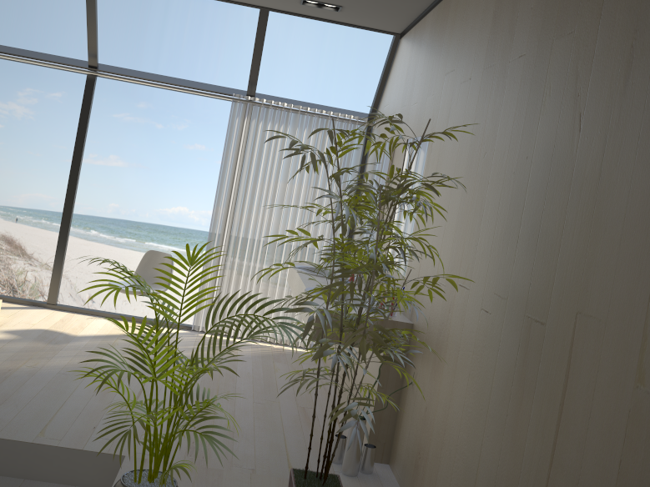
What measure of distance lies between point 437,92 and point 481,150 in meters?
1.11

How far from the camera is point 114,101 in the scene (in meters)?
16.0

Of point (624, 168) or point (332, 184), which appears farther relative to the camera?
point (332, 184)

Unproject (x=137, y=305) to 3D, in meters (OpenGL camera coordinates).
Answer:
(-4.20, -1.38, -16.59)

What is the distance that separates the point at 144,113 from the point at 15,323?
36.9 feet

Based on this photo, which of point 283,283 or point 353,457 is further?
point 283,283

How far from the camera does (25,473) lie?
3.50 m

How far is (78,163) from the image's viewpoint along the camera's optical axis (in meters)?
6.30

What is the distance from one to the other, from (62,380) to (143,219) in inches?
483

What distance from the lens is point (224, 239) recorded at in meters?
6.37

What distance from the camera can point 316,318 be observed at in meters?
3.99

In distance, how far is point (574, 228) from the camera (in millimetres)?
2300

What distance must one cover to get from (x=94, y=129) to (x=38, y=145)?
1207 millimetres

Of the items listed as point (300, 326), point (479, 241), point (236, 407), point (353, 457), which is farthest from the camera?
point (236, 407)

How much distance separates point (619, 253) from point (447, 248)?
162 cm

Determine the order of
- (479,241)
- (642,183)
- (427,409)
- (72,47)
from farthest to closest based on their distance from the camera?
(72,47) → (427,409) → (479,241) → (642,183)

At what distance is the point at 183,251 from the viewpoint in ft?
54.6

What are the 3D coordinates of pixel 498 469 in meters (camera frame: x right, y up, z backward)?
(0.59, -0.77, -2.60)

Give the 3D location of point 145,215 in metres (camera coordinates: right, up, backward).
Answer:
(-4.01, 0.63, -16.43)

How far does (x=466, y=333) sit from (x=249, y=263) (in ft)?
11.4

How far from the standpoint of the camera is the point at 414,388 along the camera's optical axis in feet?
12.6

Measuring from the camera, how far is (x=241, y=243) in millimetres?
6428
